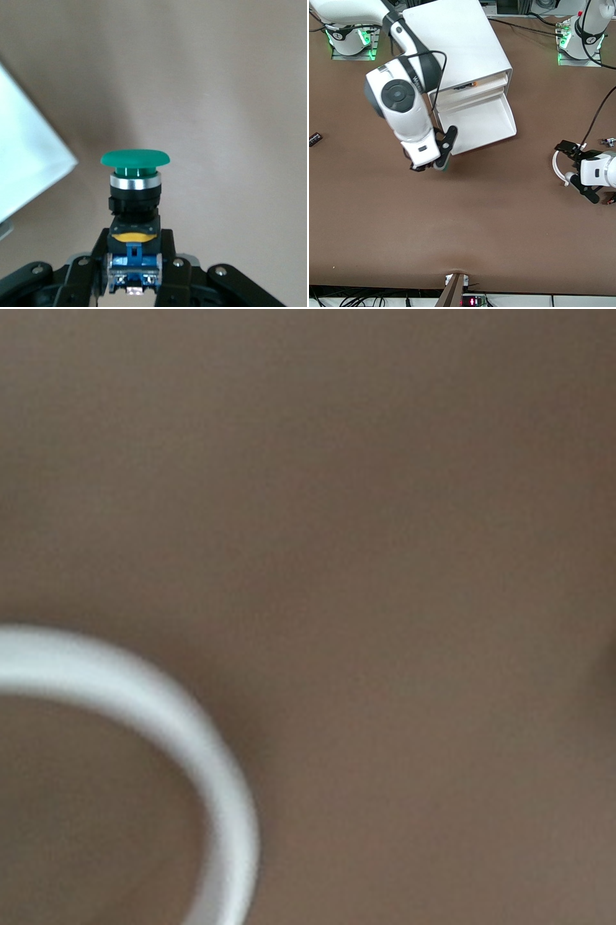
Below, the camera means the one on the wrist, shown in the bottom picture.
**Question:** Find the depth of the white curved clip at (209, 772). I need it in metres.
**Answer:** 0.343 metres.

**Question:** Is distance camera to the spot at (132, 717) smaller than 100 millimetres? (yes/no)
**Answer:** No.

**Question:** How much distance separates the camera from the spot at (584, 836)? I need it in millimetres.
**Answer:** 422 millimetres.

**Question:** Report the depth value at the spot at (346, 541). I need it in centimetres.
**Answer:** 34.5 centimetres.

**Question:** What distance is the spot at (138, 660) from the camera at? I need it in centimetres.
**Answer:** 33.2 centimetres.

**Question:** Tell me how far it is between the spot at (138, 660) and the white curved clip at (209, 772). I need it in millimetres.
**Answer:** 45 millimetres.

